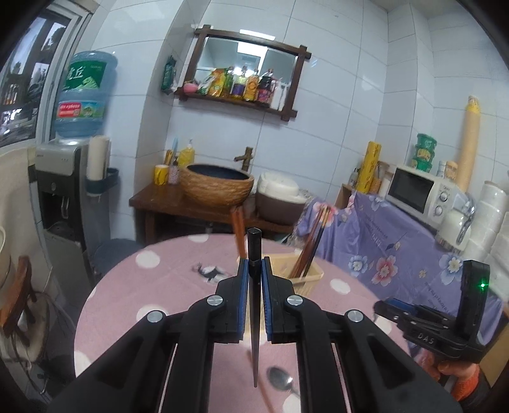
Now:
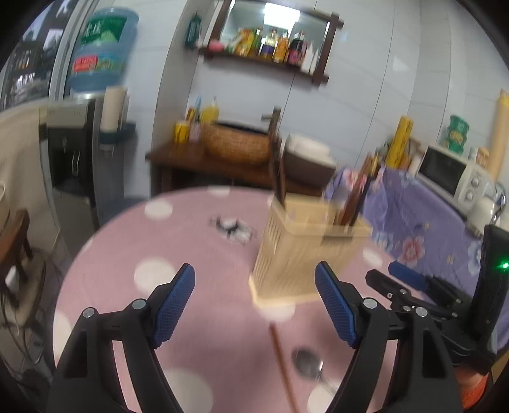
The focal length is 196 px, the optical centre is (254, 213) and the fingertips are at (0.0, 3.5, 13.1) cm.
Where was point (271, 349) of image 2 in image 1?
[249, 369]
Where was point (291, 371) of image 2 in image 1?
[266, 385]
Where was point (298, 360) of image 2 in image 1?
[271, 375]
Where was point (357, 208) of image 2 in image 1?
[311, 256]
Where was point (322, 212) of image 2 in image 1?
[281, 261]
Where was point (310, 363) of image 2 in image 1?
[280, 378]
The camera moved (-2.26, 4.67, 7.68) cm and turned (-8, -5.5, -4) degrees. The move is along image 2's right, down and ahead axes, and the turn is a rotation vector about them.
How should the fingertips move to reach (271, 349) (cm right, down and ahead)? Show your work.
Same point in image 1: (249, 369)
Lens distortion: too large to triangulate
Depth ~ 21.5 cm
Right of the camera ~ 2.3 cm
Down from the camera ~ 18.3 cm
From the fingertips = (right, down, depth) - fingertips = (2.3, 18.3, 21.5) - (0.0, 3.5, 13.1) = (2.3, 14.8, 8.4) cm
Between the fingers? no
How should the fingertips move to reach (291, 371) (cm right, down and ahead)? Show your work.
Same point in image 1: (266, 385)
Lens distortion: too large to triangulate
Depth ~ 18.7 cm
Right of the camera ~ 4.7 cm
Down from the camera ~ 20.5 cm
From the fingertips = (right, down, depth) - fingertips = (4.7, 20.5, 18.7) - (0.0, 3.5, 13.1) = (4.7, 17.0, 5.6) cm
Between the fingers? no
